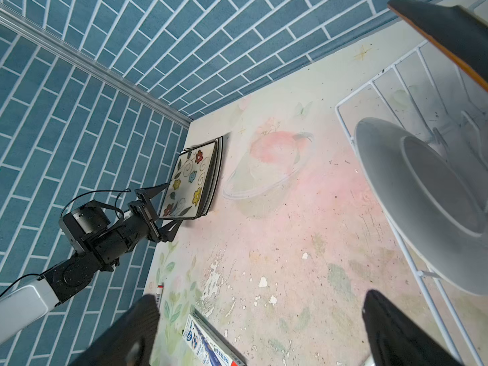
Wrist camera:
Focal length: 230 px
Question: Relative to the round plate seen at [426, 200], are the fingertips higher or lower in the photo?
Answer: lower

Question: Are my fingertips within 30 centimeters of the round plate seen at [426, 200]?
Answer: yes

